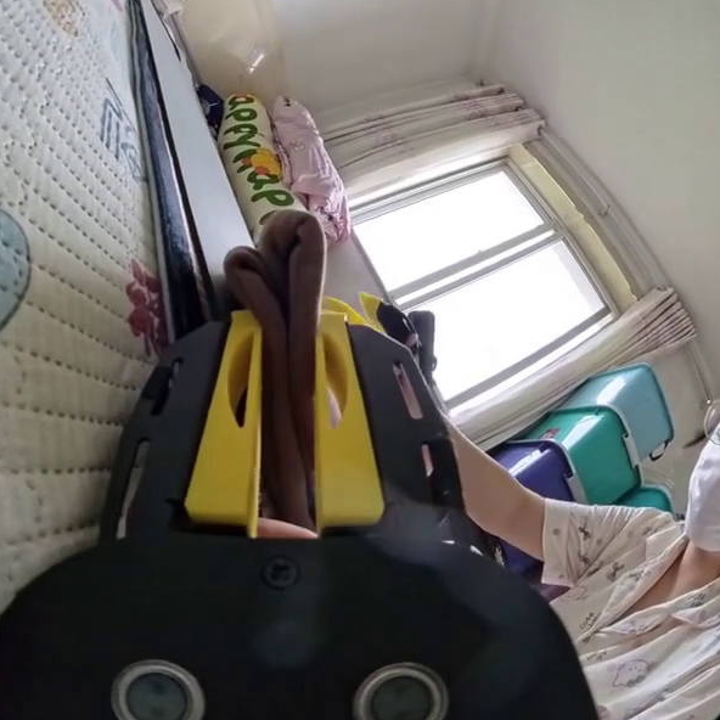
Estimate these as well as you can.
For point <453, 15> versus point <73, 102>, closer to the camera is point <73, 102>.
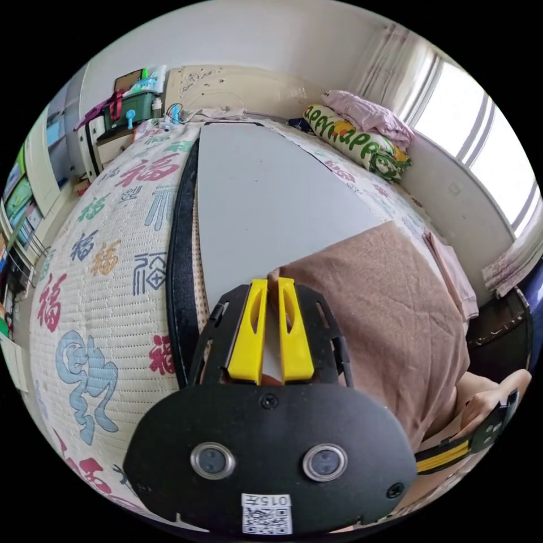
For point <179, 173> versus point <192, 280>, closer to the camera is point <192, 280>.
